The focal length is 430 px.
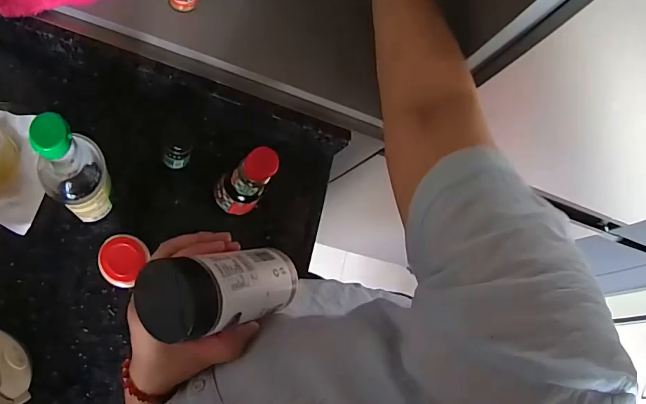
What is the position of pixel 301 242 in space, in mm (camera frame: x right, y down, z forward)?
(-28, 54, 580)

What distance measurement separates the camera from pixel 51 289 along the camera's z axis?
44.5 centimetres

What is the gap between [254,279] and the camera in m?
0.30

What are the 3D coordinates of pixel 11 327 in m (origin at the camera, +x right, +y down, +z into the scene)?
(-0.366, 0.179, 0.417)

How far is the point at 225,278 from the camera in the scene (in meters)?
0.27

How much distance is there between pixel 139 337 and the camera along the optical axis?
0.970 ft

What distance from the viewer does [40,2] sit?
411mm

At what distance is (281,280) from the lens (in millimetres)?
327

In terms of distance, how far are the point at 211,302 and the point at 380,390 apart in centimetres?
11.3

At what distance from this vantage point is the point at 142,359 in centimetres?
30.0

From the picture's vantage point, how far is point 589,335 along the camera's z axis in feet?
0.57

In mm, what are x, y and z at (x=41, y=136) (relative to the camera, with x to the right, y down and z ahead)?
(-198, -39, 259)

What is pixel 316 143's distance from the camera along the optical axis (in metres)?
0.56

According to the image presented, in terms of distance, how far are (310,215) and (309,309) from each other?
0.562ft
